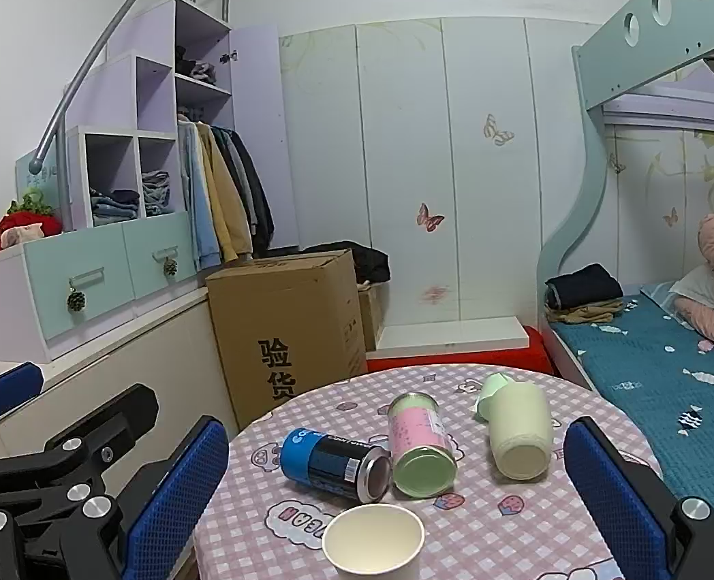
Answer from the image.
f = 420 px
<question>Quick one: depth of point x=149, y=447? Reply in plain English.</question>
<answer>Around 1.00 metres.</answer>
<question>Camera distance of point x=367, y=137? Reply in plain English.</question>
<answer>Depth: 1.84 metres.</answer>
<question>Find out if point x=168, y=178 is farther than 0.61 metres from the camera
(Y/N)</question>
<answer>Y</answer>
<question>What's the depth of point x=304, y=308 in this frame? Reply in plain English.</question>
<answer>Around 1.30 metres.</answer>
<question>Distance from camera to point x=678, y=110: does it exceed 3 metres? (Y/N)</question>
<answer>N</answer>
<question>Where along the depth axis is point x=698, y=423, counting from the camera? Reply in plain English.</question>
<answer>It's about 0.76 metres away.</answer>
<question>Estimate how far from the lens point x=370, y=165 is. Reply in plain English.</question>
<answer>Somewhere near 1.86 metres.</answer>
